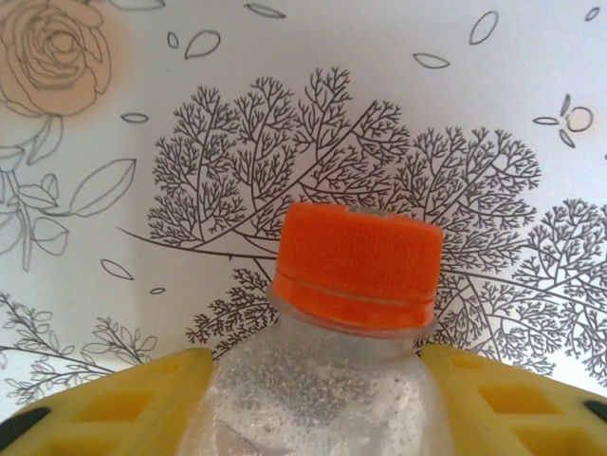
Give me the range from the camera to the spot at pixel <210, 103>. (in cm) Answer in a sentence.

The spot at pixel <210, 103> appears at a camera distance of 8.2 centimetres.

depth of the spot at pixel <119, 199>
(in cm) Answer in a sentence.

From the look of it, the spot at pixel <119, 199> is 8.8 centimetres from the camera.

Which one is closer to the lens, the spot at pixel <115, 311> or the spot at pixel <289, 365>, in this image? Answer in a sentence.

Between the spot at pixel <115, 311> and the spot at pixel <289, 365>, the one closer to the camera is the spot at pixel <289, 365>.

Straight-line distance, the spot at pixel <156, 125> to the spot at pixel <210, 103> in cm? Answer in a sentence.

The Euclidean distance from the spot at pixel <156, 125> to the spot at pixel <210, 103> measures 1.3 centimetres.

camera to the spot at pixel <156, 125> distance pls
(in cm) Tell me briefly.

The depth of the spot at pixel <156, 125> is 8.4 centimetres.

